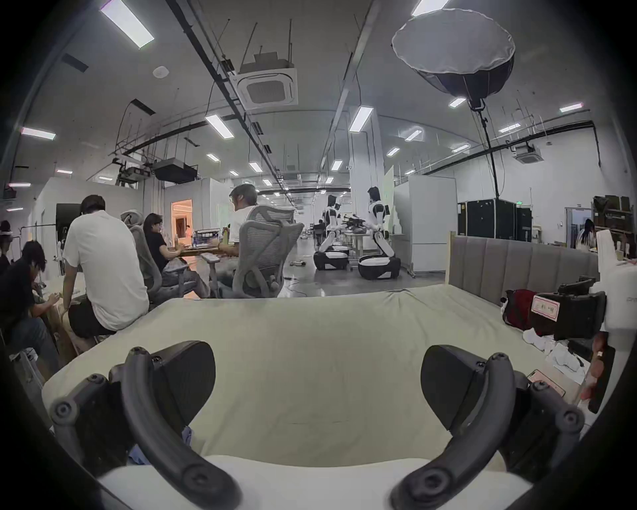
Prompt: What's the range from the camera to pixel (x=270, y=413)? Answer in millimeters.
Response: I'd estimate 334 millimeters.

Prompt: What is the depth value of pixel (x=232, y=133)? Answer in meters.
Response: Looks like 3.724 meters.

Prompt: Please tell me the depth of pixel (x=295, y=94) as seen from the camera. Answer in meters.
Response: Somewhere near 2.433 meters.

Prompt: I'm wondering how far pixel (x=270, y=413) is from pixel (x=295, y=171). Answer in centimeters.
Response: My estimate is 895.2 centimeters.

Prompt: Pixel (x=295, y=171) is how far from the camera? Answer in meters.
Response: Looks like 8.147 meters.

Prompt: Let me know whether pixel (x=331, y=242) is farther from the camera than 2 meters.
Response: Yes

